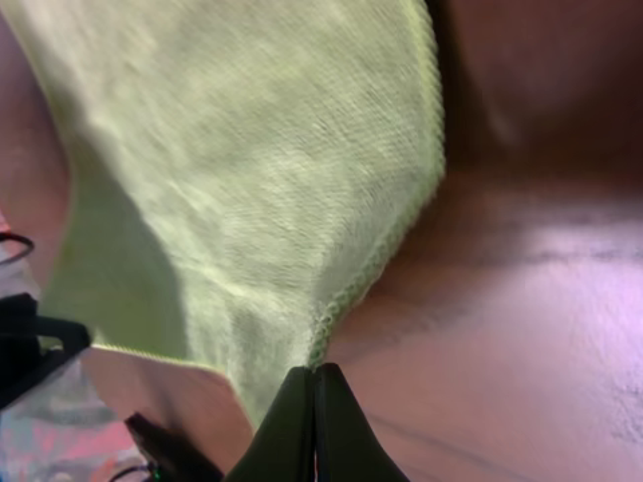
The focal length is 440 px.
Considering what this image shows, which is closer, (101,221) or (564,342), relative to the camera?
(564,342)

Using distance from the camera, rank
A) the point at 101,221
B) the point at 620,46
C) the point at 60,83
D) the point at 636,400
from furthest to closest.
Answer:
the point at 101,221 > the point at 60,83 > the point at 636,400 > the point at 620,46

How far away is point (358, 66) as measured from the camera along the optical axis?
11.9cm

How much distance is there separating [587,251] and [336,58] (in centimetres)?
8.1

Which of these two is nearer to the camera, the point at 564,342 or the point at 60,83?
the point at 564,342

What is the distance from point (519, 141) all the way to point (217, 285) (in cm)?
17.4

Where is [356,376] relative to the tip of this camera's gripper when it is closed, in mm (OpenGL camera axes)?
(18, -22, -88)

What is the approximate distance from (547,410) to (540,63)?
3.62 inches

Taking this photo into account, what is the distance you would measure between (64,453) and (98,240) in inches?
43.20

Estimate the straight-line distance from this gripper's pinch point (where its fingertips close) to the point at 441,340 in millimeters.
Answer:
62

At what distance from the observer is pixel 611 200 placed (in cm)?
9.0

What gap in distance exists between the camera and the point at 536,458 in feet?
0.434

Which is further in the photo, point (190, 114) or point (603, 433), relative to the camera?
point (190, 114)

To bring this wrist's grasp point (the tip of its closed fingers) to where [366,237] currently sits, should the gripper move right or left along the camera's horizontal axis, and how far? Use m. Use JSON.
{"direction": "right", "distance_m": 0.018}

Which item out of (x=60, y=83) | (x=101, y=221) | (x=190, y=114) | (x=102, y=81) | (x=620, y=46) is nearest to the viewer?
(x=620, y=46)

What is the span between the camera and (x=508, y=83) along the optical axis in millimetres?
95

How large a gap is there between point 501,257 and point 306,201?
0.230 feet

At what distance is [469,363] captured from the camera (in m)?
0.136

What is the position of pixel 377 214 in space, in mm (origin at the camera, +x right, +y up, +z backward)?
(17, 8, -136)

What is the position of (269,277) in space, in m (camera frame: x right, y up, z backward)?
(-0.023, -0.016, -0.192)

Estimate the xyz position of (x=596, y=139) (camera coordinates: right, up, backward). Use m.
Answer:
(0.055, 0.020, -0.088)

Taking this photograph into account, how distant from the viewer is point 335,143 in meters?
0.136

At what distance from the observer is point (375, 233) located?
0.139 metres

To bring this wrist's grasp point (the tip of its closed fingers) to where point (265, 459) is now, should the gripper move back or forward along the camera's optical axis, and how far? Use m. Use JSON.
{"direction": "back", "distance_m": 0.035}

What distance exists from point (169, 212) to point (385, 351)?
0.147 meters

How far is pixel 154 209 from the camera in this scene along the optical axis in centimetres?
25.5

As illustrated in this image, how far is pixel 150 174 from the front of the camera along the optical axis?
0.791ft
